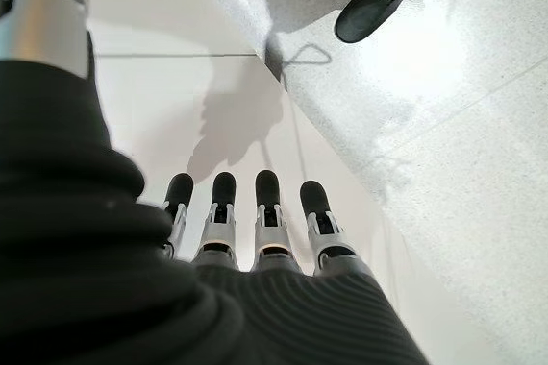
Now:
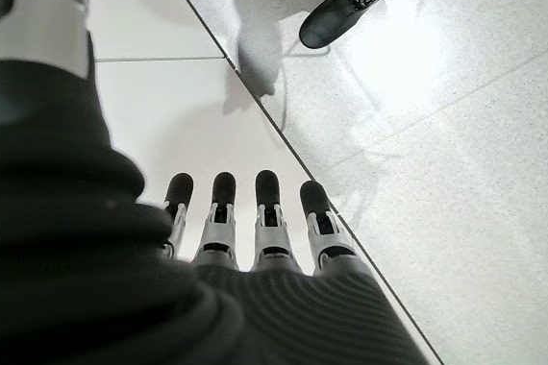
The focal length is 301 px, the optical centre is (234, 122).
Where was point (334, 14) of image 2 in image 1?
[373, 5]
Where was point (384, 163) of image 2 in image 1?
[429, 155]
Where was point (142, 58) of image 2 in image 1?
[192, 55]
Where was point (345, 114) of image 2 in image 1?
[384, 106]
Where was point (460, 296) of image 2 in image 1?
[518, 290]
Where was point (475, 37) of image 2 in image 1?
[521, 17]
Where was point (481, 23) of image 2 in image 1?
[526, 2]
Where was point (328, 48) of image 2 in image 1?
[364, 40]
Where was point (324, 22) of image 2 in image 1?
[362, 13]
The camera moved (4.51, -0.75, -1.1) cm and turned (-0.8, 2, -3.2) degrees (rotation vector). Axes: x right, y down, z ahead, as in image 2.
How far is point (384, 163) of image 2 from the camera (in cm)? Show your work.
In image 1: (429, 155)
Lens distortion: too large to triangulate
Depth by eye: about 60.0 cm
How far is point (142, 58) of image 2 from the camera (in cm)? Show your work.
In image 1: (192, 55)
Lens distortion: small
With the camera's turn undone = (192, 55) rotated by (0.8, -2, 3.2) degrees = (185, 48)
Parallax in x = 185 - 142 = 43 px
Pixels from centre = 185 - 234 = -49 px
Depth = (focal length * move right - pixels from centre * move ahead) / parallax = (301 * 4.51 - (-49) * (-1.1)) / 43 = (1357.51 - 53.9) / 43 = 1303.61 / 43 = 30.3 cm
